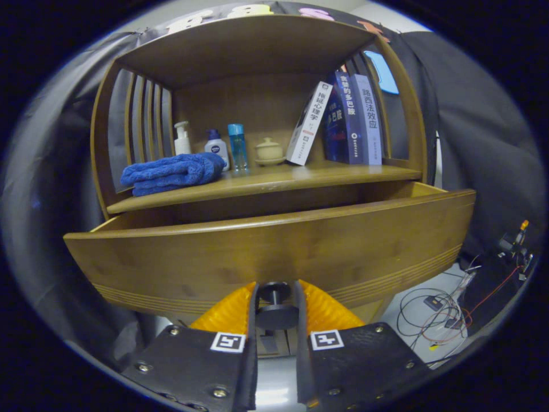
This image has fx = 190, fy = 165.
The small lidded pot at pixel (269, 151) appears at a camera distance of 0.453 meters.
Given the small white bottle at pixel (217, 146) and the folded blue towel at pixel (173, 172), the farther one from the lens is the small white bottle.
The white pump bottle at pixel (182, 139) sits 0.445 meters from the camera.
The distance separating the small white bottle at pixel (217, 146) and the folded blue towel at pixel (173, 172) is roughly 0.243 meters.
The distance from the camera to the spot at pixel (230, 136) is 0.453 meters.
